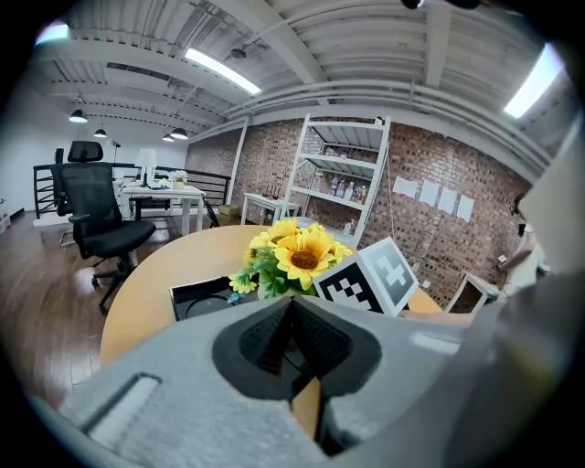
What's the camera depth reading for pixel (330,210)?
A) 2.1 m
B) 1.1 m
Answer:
A)
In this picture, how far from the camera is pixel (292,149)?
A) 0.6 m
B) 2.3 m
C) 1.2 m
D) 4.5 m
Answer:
B)
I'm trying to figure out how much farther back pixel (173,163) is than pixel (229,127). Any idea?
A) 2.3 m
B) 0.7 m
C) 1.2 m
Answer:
B)
